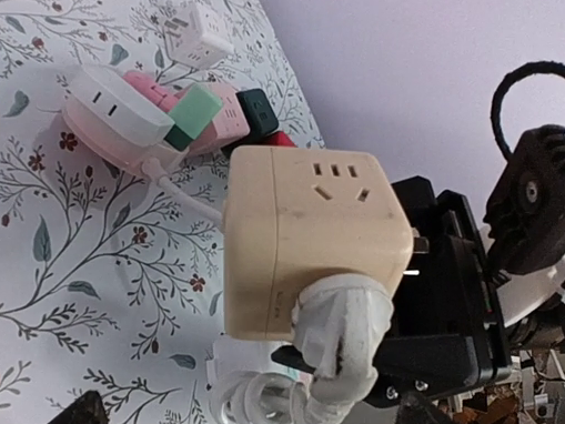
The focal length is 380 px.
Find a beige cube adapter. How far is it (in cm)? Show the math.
Position in the image: (312, 215)
Edge pixels: (224, 243), (412, 243)
Apparent span = 412 - 224 = 188 px
True span: about 5.6 cm
Distance from the camera = focal length * true span / apparent span = 380 * 5.6 / 188 = 11.3 cm
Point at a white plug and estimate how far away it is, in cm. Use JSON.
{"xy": [195, 32], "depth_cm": 36.9}
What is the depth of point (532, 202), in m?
0.104
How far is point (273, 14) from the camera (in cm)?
73.9
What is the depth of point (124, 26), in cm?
34.8
